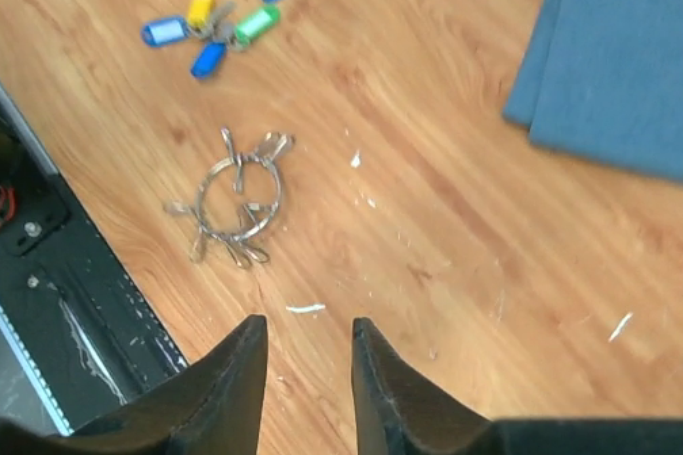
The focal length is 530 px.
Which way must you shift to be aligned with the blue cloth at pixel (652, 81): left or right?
right
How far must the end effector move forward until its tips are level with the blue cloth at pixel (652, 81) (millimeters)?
302
